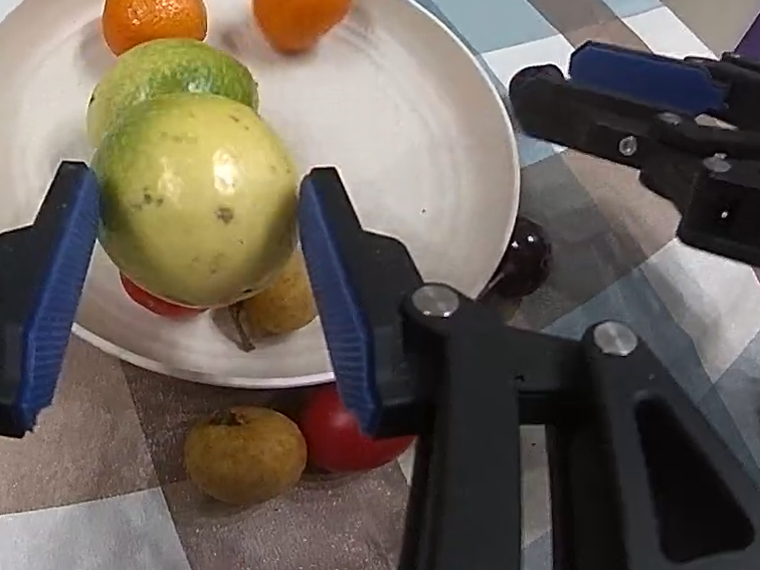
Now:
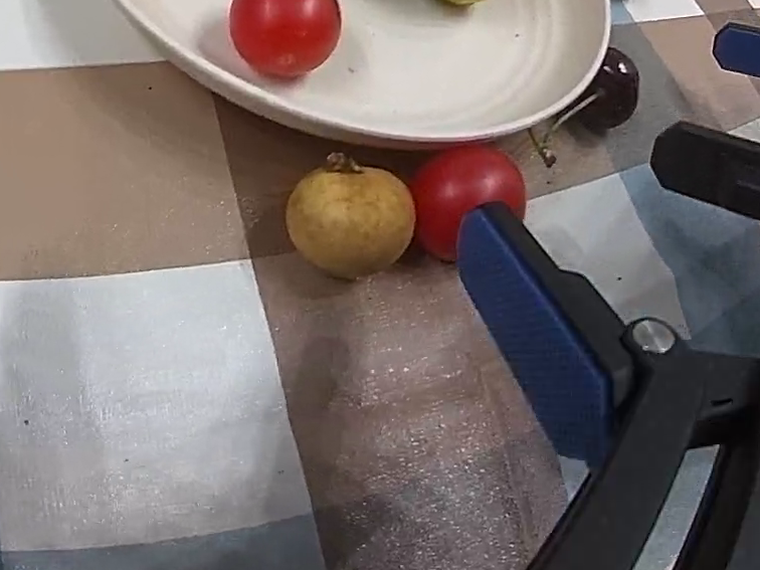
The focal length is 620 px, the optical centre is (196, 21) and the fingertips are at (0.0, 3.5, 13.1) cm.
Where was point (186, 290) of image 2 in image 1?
[105, 519]
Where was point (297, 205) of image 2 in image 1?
[189, 455]
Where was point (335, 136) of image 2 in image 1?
[222, 387]
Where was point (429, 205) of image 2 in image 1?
[321, 434]
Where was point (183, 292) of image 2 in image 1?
[103, 521]
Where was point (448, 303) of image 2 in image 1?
[351, 502]
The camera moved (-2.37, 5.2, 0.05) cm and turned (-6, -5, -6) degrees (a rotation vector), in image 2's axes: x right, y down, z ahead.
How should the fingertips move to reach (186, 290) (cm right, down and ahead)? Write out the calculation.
In image 1: (105, 519)
Lens distortion: too large to triangulate
Depth by eye ≈ 14.1 cm
Right of the camera ≈ -0.2 cm
Down from the camera ≈ 6.5 cm
From the fingertips = (right, down, depth) - fingertips = (-0.2, 6.5, 14.1) - (0.0, 3.5, 13.1) = (-0.2, 3.0, 1.0) cm
Between the fingers? no
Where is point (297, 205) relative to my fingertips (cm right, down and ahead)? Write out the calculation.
In image 1: (189, 455)
Lens distortion: too large to triangulate
Depth by eye ≈ 14.1 cm
Right of the camera ≈ 2.4 cm
Down from the camera ≈ 4.4 cm
From the fingertips = (right, down, depth) - fingertips = (2.4, 4.4, 14.1) - (0.0, 3.5, 13.1) = (2.4, 0.9, 1.0) cm
Between the fingers? maybe
